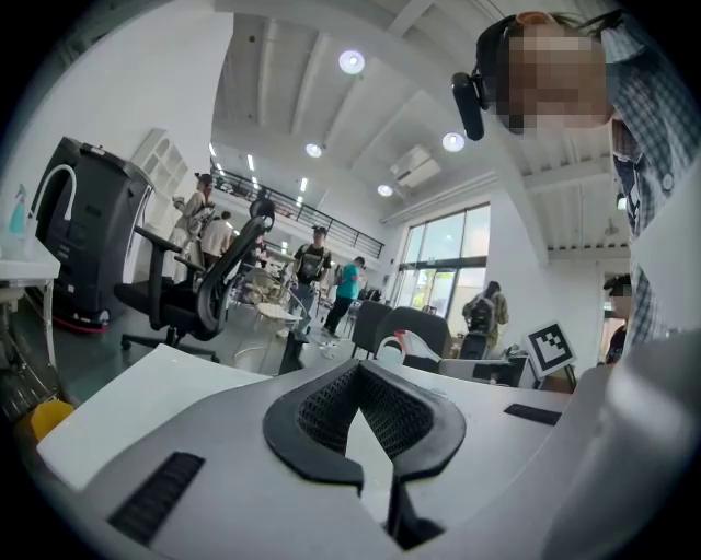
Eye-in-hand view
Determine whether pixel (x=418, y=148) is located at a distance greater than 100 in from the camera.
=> yes
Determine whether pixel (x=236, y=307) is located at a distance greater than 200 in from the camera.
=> no
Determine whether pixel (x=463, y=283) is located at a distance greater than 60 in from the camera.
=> yes
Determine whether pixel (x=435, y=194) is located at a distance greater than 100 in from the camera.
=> yes
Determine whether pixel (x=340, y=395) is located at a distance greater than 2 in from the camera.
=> yes
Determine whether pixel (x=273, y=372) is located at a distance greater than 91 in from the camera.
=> no
